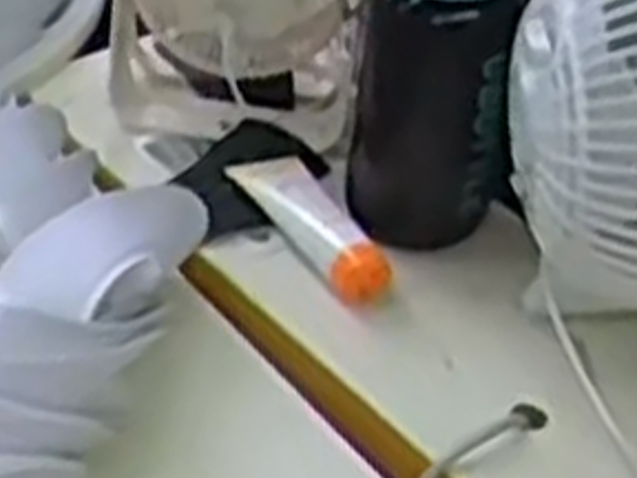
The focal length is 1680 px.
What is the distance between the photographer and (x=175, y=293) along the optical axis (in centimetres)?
102.0

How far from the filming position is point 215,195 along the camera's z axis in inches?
42.79

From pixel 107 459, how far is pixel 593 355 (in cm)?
28.9

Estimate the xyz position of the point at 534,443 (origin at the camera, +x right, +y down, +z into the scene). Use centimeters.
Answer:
(11.7, 11.2, 94.5)

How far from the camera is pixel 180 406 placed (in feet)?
3.16

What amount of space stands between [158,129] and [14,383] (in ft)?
1.11

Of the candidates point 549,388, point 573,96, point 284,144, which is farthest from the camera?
point 284,144

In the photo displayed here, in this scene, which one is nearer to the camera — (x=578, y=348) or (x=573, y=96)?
(x=573, y=96)

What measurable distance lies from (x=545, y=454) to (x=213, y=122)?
1.181 feet

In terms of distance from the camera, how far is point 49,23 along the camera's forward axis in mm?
1248

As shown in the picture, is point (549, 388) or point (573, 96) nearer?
point (573, 96)

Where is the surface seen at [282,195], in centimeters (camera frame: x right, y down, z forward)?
(-2.3, -2.7, 106.0)

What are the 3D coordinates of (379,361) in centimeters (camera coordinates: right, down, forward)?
(3.5, 7.2, 100.1)

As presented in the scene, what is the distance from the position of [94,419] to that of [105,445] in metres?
0.03

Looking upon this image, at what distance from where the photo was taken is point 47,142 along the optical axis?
107.8cm

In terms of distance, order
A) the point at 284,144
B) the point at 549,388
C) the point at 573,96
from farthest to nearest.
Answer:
the point at 284,144, the point at 549,388, the point at 573,96

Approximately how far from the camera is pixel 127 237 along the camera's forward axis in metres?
0.95

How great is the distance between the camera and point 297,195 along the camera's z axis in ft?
3.46

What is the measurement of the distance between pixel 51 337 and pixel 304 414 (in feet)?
0.56

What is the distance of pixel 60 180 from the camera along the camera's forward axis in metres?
1.04

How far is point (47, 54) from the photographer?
3.971 feet

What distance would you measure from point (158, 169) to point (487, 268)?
0.24 metres
